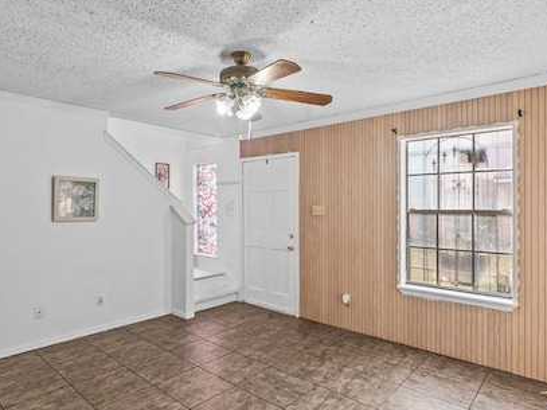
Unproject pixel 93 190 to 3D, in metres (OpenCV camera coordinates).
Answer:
(-2.07, -0.17, 3.88)

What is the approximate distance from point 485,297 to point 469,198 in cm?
93

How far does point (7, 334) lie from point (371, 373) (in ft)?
11.3

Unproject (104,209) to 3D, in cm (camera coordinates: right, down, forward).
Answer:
(-201, 5, 401)

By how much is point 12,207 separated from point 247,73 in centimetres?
270

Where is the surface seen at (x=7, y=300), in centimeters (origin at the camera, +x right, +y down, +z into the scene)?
(-260, 93, 319)

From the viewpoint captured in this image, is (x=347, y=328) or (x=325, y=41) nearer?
(x=325, y=41)

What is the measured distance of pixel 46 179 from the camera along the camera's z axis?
350 cm

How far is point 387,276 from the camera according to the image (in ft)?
13.6

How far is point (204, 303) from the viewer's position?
4.98m

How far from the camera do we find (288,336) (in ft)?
13.5

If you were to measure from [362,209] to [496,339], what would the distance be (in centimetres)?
170

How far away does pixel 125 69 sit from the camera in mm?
2781

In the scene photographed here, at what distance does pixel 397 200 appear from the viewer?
4.07m

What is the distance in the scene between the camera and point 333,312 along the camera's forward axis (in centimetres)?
456

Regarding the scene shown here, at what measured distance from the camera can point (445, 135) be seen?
3818 millimetres

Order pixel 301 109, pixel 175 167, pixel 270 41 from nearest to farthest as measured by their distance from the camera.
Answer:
pixel 270 41
pixel 301 109
pixel 175 167

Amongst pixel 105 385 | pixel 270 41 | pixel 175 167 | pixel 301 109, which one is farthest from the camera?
pixel 175 167

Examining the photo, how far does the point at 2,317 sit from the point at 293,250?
3393mm

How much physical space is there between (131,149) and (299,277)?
3.20 meters

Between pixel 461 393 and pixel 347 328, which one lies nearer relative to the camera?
pixel 461 393

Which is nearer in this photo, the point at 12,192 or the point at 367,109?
the point at 12,192

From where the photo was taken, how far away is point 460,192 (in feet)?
12.6
